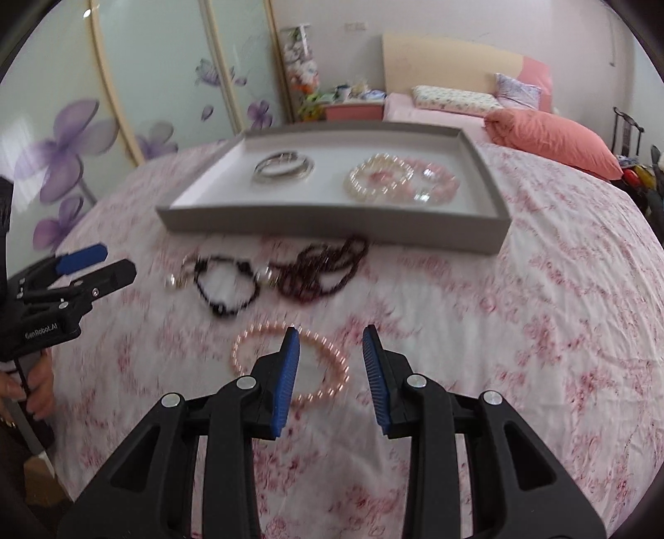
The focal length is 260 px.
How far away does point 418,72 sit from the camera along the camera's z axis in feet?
4.862

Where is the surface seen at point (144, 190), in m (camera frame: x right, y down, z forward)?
(-0.341, -0.143, 0.360)

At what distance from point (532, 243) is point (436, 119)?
4.685 ft

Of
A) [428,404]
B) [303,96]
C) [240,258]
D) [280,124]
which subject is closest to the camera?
[428,404]

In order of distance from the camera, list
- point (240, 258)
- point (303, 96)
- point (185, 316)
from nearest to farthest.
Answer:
point (185, 316)
point (240, 258)
point (303, 96)

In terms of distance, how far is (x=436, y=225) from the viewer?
16.1cm

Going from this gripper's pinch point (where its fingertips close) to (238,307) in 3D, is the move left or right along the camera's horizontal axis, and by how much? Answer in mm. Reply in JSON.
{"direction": "left", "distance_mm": 64}

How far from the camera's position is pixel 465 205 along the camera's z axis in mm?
208

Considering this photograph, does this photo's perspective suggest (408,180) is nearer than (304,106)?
Yes

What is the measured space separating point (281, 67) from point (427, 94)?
125.3 cm

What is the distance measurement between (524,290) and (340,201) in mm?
174

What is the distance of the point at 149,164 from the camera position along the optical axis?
1.609 feet

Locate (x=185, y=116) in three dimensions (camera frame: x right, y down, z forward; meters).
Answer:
(-0.757, -0.791, 0.993)

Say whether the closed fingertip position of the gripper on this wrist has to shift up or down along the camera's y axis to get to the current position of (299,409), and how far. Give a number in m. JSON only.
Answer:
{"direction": "down", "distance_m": 0.036}

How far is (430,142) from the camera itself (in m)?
0.290

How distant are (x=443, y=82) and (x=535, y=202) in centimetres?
200.7

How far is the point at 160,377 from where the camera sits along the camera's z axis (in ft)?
0.436

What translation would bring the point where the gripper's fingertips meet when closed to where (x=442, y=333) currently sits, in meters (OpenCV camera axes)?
(0.063, 0.001, 0.006)

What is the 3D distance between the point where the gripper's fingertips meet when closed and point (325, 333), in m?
0.018

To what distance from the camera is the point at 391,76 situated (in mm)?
1562

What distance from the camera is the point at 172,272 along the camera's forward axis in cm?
20.0

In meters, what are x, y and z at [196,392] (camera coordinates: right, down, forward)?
(-0.082, 0.074, 0.126)

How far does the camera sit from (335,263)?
0.589ft

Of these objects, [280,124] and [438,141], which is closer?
[438,141]

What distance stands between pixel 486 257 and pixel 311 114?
83.65 inches

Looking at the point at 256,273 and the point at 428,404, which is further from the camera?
the point at 256,273

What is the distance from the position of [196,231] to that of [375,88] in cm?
214.8
